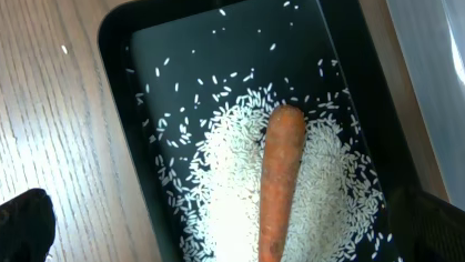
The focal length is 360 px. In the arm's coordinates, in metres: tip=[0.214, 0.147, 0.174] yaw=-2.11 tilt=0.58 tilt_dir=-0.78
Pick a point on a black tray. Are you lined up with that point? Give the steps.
Black tray: at (165, 24)
Where the gripper would land: (180, 150)
Gap right in the picture ~ -0.013 m
Gap up in the picture ~ 0.096 m
Picture right, in the arm's axes = (cos(yaw), sin(yaw)) = (cos(-2.11), sin(-2.11)) = (-0.513, -0.858)
Picture up, in the arm's axes = (-sin(yaw), cos(yaw)) = (0.858, -0.513)
Move = gap right * picture right + gap up * picture up = -0.013 * (-0.513, -0.858) + 0.096 * (0.858, -0.513) = (0.089, -0.038) m
Goal = tip + move = (0.214, 0.147) + (0.089, -0.038) = (0.303, 0.109) m
Distance to move = sqrt(0.089**2 + (-0.038)**2) = 0.097 m
Lined up (within 0.02 m)? 0.097 >= 0.02, so no
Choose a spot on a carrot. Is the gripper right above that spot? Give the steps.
Carrot: at (286, 122)
Where the gripper would land: (180, 150)
Gap right in the picture ~ 0.075 m
Gap up in the picture ~ 0.021 m
Picture right, in the arm's axes = (cos(yaw), sin(yaw)) = (cos(-2.11), sin(-2.11)) = (-0.513, -0.858)
Picture up, in the arm's axes = (-sin(yaw), cos(yaw)) = (0.858, -0.513)
Move = gap right * picture right + gap up * picture up = 0.075 * (-0.513, -0.858) + 0.021 * (0.858, -0.513) = (-0.020, -0.075) m
Goal = tip + move = (0.214, 0.147) + (-0.020, -0.075) = (0.194, 0.072) m
Distance to move = sqrt((-0.020)**2 + (-0.075)**2) = 0.078 m
Lined up (within 0.02 m)? 0.078 >= 0.02, so no
